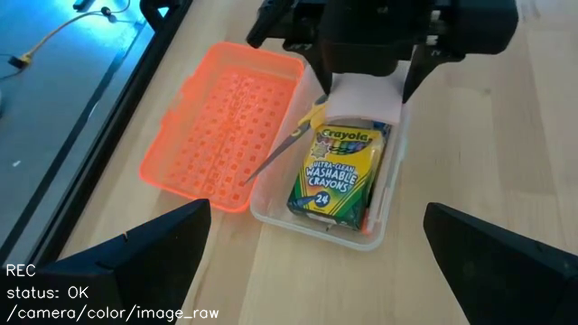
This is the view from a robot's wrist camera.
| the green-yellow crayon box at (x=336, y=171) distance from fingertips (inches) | 7.2 |
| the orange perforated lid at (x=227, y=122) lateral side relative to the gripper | left |
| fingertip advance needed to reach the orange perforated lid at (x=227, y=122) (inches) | 11.1 |
